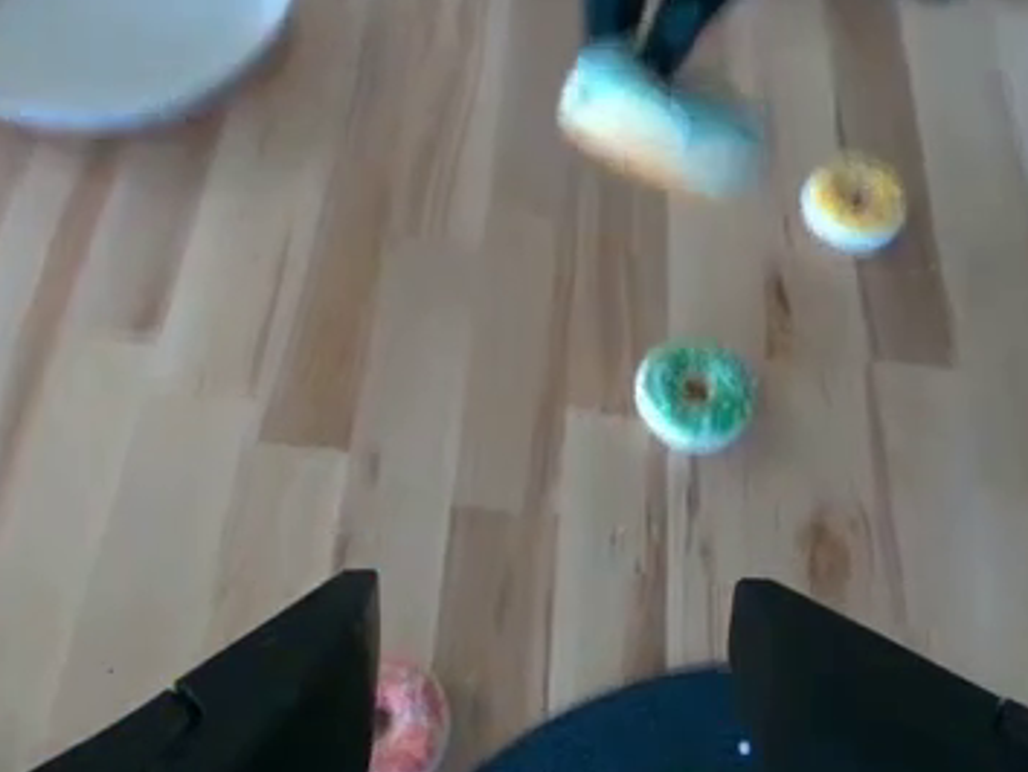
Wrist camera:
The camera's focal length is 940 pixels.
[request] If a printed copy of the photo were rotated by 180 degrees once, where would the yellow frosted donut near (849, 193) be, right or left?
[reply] Left.
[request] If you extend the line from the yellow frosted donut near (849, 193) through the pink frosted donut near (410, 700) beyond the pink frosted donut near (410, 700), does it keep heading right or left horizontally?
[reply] Left.
